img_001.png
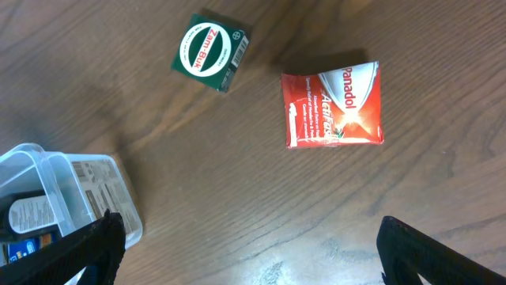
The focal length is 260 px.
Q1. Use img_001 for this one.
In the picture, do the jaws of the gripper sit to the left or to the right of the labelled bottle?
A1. right

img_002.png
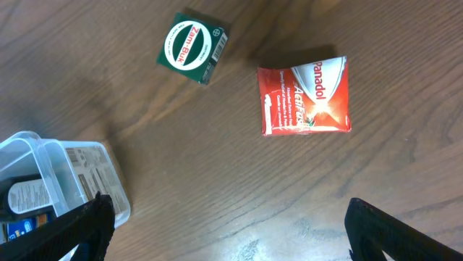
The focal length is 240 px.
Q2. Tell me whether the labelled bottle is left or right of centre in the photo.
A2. left

